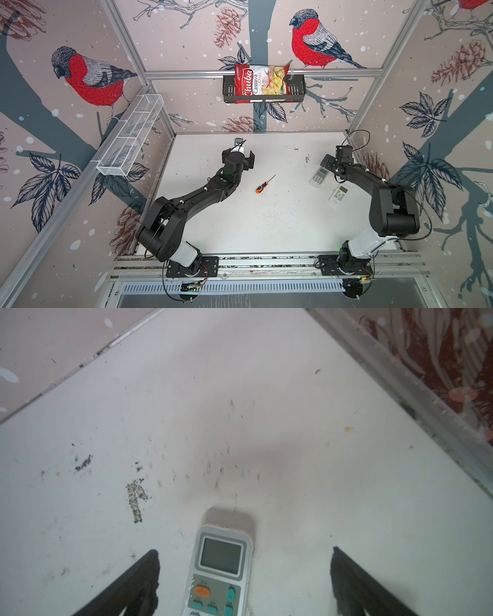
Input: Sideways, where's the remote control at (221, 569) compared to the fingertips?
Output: Left: 0.020 m
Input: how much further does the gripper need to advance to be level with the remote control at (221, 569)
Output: 0.034 m
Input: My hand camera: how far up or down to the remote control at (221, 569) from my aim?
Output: Down: 0.063 m
